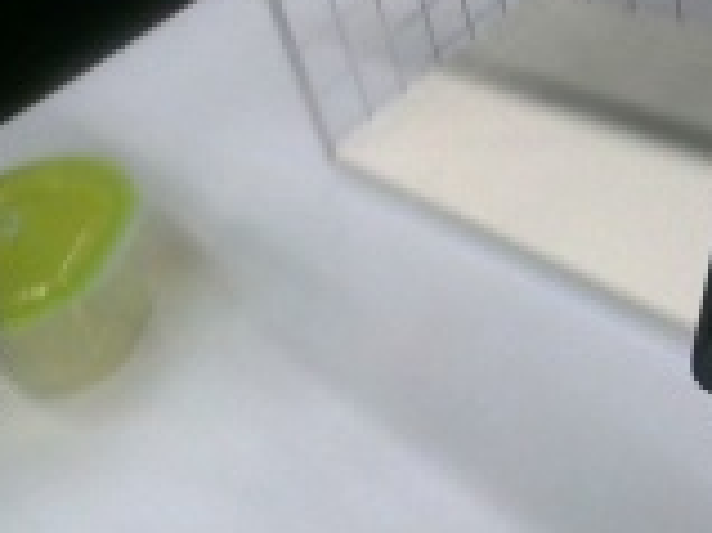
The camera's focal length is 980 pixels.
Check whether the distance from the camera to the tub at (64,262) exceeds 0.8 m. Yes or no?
No.
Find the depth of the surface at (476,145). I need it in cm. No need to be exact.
44 cm or so.
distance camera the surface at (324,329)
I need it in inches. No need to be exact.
16 in.
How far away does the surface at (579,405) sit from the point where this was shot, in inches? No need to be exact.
Somewhere near 14 in.
